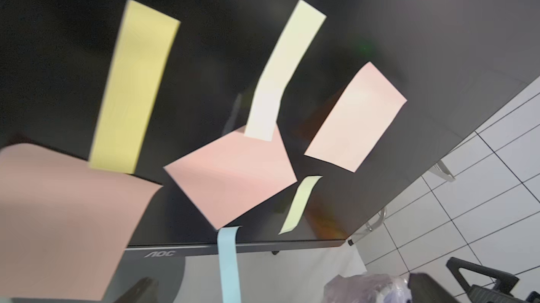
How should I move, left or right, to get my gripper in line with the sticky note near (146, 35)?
Left
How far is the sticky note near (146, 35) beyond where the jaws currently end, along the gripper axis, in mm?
54 mm
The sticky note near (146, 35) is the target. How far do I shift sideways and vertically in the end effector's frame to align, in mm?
Left by 52 mm; up by 76 mm
